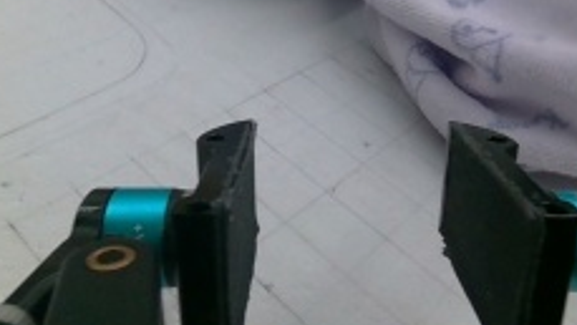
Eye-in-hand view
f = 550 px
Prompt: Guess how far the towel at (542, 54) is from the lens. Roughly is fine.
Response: Somewhere near 18 centimeters.

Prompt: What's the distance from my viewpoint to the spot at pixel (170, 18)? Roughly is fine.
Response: Around 23 centimeters.

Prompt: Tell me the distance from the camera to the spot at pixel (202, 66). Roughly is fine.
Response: 21 centimeters, roughly.

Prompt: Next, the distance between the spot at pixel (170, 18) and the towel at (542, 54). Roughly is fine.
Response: It's about 15 centimeters.

